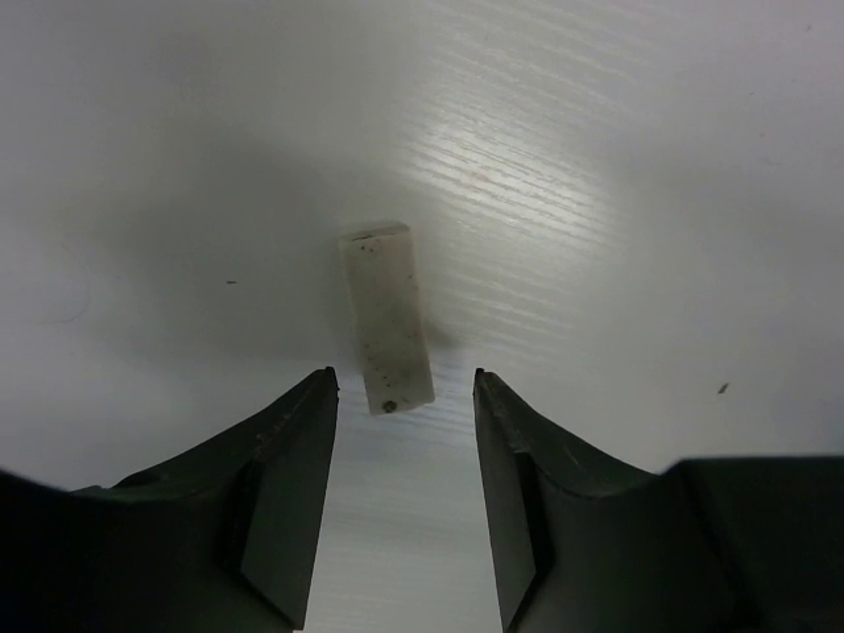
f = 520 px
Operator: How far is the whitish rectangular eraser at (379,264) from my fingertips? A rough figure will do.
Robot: ~0.03 m
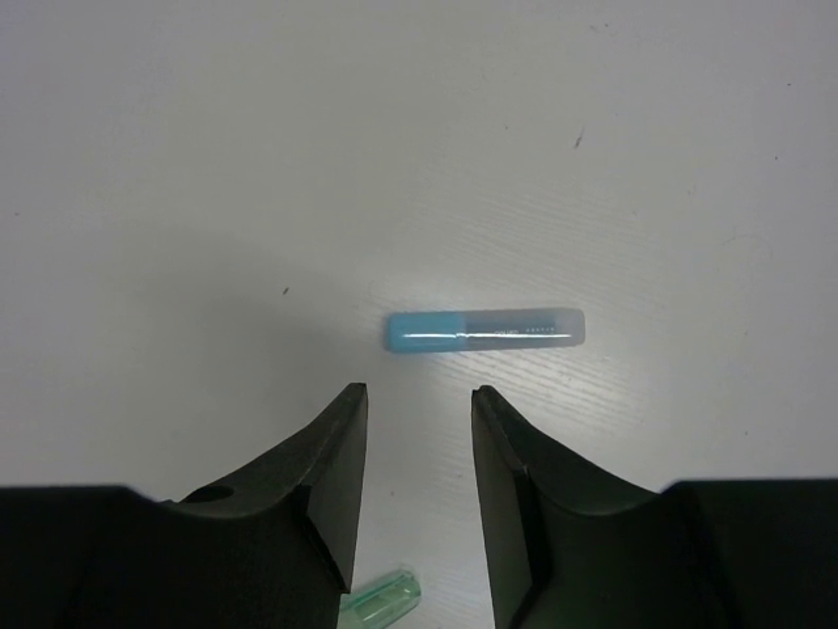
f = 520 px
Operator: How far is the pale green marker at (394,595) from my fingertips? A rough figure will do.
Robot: ~0.21 m
